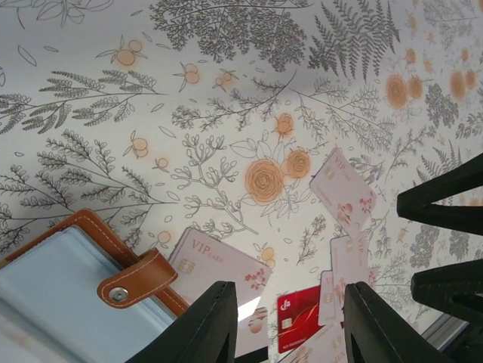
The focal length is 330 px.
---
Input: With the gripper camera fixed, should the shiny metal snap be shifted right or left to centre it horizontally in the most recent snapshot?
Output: right
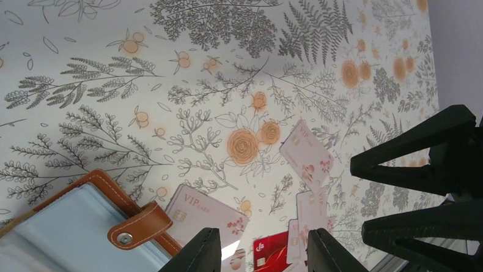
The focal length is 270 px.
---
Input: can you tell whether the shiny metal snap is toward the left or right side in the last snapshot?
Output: left
